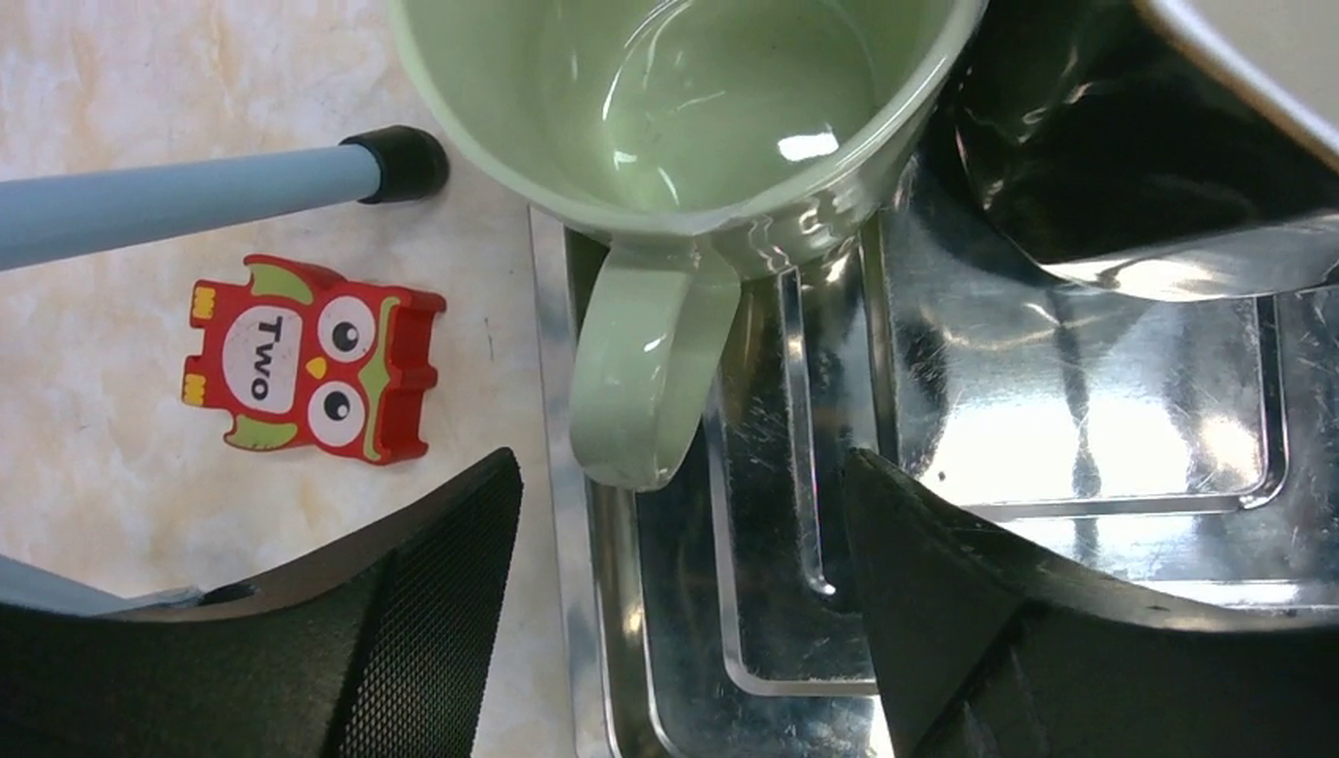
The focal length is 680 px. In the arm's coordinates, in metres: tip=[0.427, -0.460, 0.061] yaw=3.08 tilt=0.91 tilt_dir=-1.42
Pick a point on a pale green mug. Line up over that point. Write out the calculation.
Pale green mug: at (705, 125)
Spot straight below the gripper: (680, 467)
Gap right in the picture ≈ -0.001 m
Gap up in the picture ≈ 0.087 m
Picture right, in the arm's axes = (cos(yaw), sin(yaw)) = (cos(3.08), sin(3.08)) = (-0.998, 0.062)
Picture up, in the arm's axes = (-sin(yaw), cos(yaw)) = (-0.062, -0.998)
Move = gap right × picture right + gap up × picture up = -0.001 × (-0.998, 0.062) + 0.087 × (-0.062, -0.998) = (-0.004, -0.087) m
Target = tip + move = (0.427, -0.460) + (-0.004, -0.087) = (0.423, -0.547) m
Distance to move = √((-0.004)² + (-0.087)²) = 0.087 m
Already lined up (within 0.02 m)? 0.087 ≥ 0.02, so no
